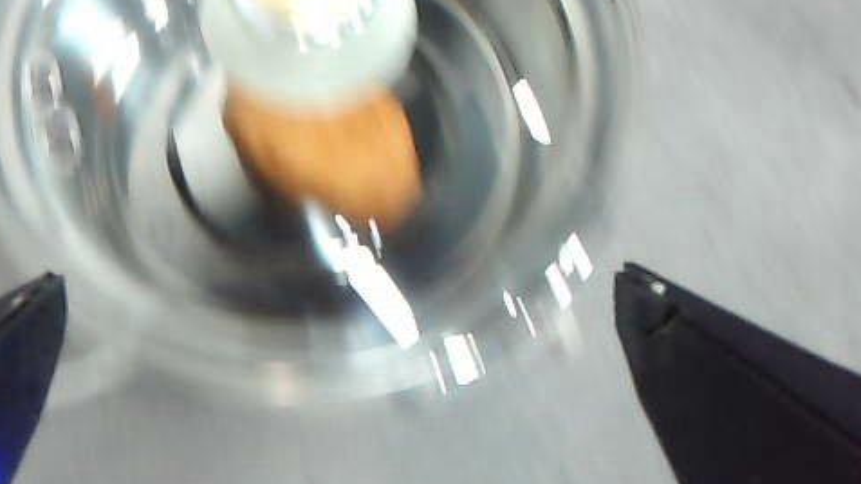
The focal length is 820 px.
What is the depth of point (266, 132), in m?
0.333
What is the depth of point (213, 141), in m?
0.387
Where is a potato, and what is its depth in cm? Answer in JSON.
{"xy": [325, 152], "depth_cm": 33.7}
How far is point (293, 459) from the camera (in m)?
0.384
